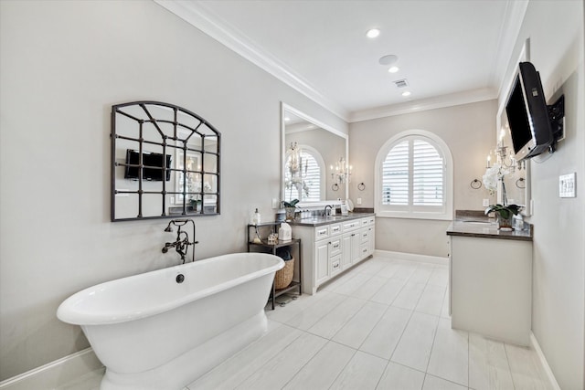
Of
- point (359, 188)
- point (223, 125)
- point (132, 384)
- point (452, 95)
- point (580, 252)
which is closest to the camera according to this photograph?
point (580, 252)

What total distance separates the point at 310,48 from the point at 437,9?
133 cm

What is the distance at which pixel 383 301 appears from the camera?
3043 millimetres

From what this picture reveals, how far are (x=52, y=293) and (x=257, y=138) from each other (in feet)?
7.64

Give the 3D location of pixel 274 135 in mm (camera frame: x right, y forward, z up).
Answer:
(-236, 3543, 786)

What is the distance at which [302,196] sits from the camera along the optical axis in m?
4.07

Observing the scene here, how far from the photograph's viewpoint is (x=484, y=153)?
4.30m

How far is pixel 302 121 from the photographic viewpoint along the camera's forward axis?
13.4 ft

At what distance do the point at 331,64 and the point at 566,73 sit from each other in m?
2.51

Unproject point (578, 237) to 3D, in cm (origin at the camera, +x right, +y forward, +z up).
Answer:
(141, 132, -21)

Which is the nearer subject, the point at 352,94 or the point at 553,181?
the point at 553,181

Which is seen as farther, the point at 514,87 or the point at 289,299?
the point at 289,299

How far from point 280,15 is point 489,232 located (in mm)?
2794

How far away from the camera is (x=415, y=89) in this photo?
4281mm

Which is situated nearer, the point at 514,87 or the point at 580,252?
the point at 580,252

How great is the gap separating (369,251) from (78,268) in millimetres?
4244

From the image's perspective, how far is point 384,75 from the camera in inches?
150

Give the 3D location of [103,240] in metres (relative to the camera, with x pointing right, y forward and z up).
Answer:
(-1.37, 1.94, -0.33)

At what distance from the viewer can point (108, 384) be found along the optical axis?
1.59 metres

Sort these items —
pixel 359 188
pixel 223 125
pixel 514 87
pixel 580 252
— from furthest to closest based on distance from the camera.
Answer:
pixel 359 188, pixel 223 125, pixel 514 87, pixel 580 252

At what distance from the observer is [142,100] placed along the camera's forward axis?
2176 millimetres

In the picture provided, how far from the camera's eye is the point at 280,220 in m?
3.42

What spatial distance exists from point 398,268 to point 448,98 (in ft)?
9.85
